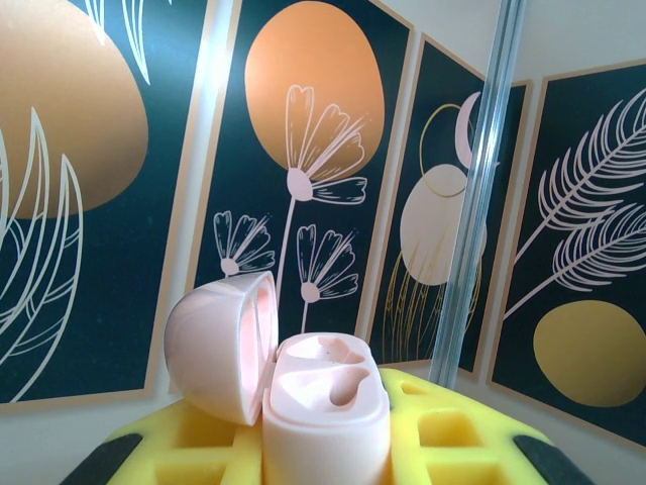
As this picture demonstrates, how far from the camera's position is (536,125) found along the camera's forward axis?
0.793 m

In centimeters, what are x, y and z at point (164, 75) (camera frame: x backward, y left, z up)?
(-46.4, 18.4, 19.8)

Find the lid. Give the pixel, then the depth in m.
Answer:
[217,344], 0.068 m

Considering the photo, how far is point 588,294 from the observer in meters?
0.689

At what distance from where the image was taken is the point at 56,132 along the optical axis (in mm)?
410

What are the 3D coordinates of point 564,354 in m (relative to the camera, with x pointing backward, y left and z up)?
(-0.707, -0.436, -0.195)

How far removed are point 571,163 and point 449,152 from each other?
22.1cm

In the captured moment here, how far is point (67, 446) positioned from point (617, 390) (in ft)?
2.613

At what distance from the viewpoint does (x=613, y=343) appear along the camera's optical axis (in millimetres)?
654

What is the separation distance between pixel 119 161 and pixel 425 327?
65.8 cm

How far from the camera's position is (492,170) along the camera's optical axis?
84.9cm

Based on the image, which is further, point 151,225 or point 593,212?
point 593,212

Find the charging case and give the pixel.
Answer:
(325, 414)

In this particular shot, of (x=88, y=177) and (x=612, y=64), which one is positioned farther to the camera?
(x=612, y=64)

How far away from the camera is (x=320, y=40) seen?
1.927 feet

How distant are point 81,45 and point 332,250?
424 mm

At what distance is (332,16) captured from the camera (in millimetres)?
593

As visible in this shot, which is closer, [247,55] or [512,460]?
[512,460]

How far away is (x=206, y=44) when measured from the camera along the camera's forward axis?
1.603 feet
